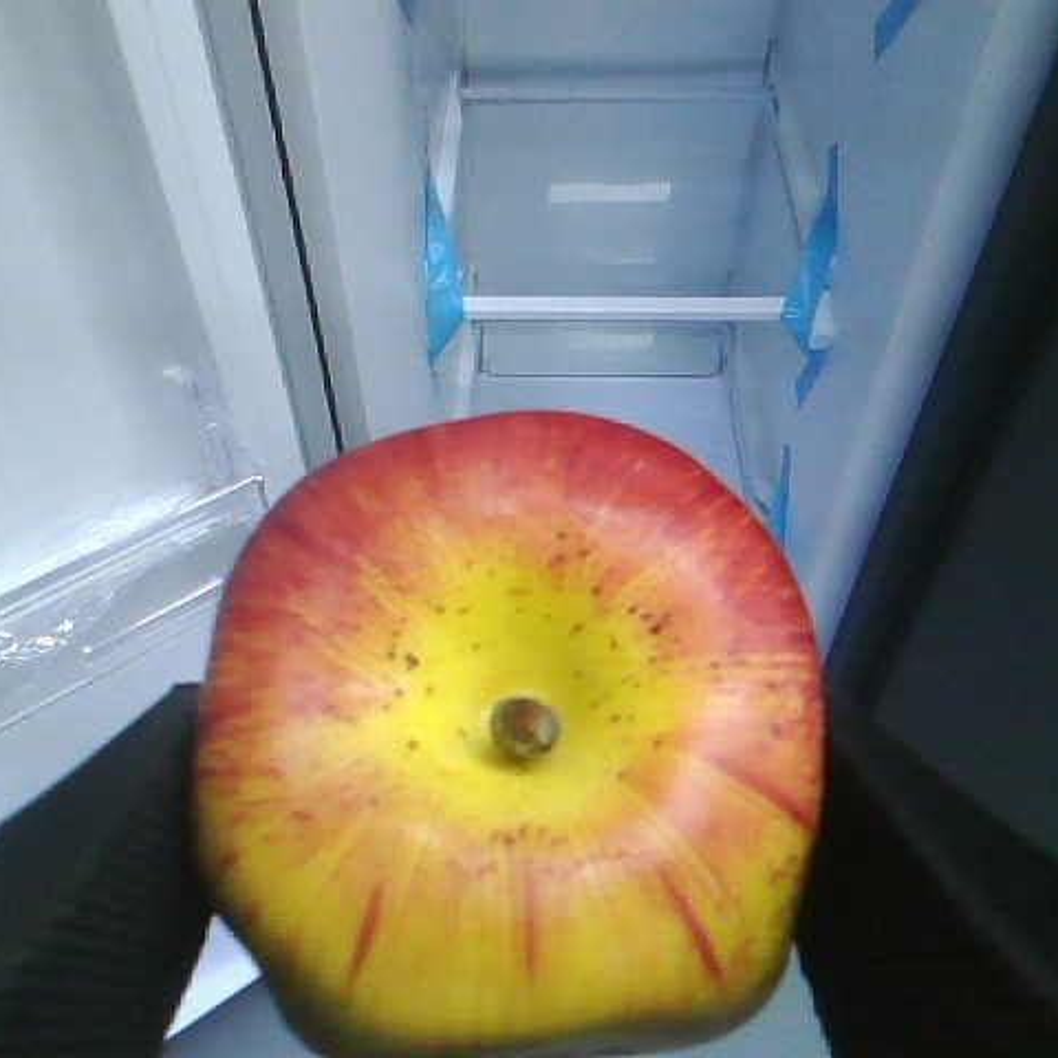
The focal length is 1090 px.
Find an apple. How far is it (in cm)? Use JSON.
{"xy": [512, 728], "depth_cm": 9.4}
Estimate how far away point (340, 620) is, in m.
0.099
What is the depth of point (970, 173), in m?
0.556
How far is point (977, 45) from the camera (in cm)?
52.2
